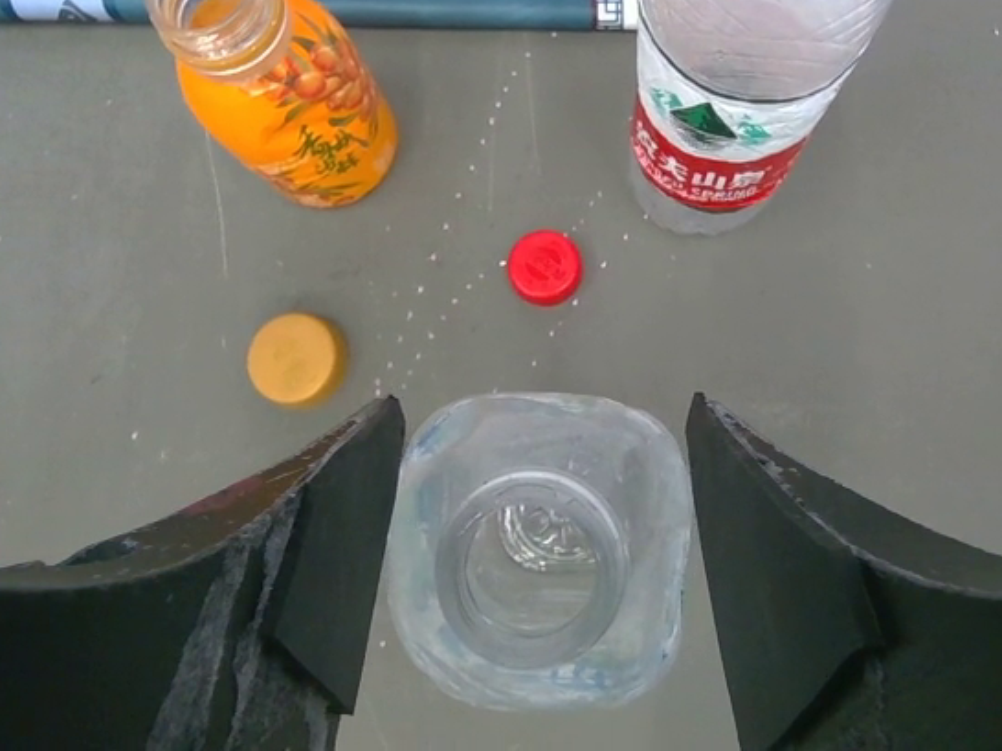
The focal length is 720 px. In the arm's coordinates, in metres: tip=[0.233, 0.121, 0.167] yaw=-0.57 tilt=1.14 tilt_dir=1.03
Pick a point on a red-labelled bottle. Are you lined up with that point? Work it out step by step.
Red-labelled bottle: pixel (747, 54)
Spot straight below the gripper: (575, 462)
Gap right in the image ~ 0.048 m
Gap up in the image ~ 0.088 m
Image right, in the arm's axes = (cos(yaw), sin(yaw)) = (cos(-0.57), sin(-0.57)) = (0.842, -0.540)
Image up, in the arm's axes = (-sin(yaw), cos(yaw)) = (0.540, 0.842)
Move = gap right * image right + gap up * image up = 0.048 * (0.842, -0.540) + 0.088 * (0.540, 0.842) = (0.088, 0.048) m
Target = tip + move = (0.233, 0.121) + (0.088, 0.048) = (0.321, 0.169) m
Length of the move = sqrt(0.088**2 + 0.048**2) = 0.100 m
Lined up (within 0.02 m)? 0.100 >= 0.02, so no
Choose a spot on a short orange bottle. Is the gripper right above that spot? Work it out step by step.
Short orange bottle: pixel (279, 70)
Spot straight below the gripper: (575, 462)
Gap right in the image ~ -0.095 m
Gap up in the image ~ 0.122 m
Image right, in the arm's axes = (cos(yaw), sin(yaw)) = (cos(-0.57), sin(-0.57)) = (0.842, -0.540)
Image up, in the arm's axes = (-sin(yaw), cos(yaw)) = (0.540, 0.842)
Move = gap right * image right + gap up * image up = -0.095 * (0.842, -0.540) + 0.122 * (0.540, 0.842) = (-0.014, 0.154) m
Target = tip + move = (0.233, 0.121) + (-0.014, 0.154) = (0.219, 0.275) m
Length of the move = sqrt((-0.014)**2 + 0.154**2) = 0.155 m
Lined up (within 0.02 m)? 0.155 >= 0.02, so no
